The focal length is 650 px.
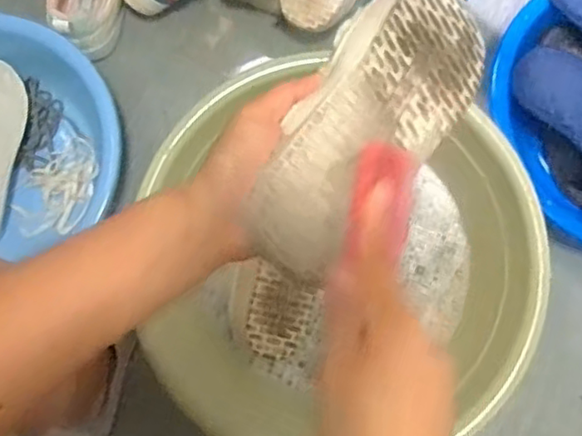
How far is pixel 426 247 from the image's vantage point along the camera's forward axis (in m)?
0.763

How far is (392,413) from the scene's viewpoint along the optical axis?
306 millimetres

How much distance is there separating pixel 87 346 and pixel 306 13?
19.70 inches

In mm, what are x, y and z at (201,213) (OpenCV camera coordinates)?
(-48, -4, 358)

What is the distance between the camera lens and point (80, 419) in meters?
0.775

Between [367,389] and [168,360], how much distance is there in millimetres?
399

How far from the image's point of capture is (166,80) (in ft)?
2.780

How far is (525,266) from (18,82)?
2.010 ft

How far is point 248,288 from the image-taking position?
0.734 m

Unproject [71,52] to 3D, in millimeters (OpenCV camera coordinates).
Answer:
(-254, -192, 734)

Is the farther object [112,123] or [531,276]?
[112,123]

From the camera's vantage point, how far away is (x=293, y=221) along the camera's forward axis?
1.193 ft

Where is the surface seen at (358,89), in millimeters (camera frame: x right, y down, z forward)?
(42, -79, 386)

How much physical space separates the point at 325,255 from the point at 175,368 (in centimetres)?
36.0

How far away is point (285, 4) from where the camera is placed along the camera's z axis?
72.9cm

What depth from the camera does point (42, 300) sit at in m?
0.333

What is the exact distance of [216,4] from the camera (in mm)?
837

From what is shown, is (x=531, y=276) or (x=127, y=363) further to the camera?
(x=127, y=363)

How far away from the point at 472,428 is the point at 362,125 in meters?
0.360

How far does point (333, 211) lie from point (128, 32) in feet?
1.816
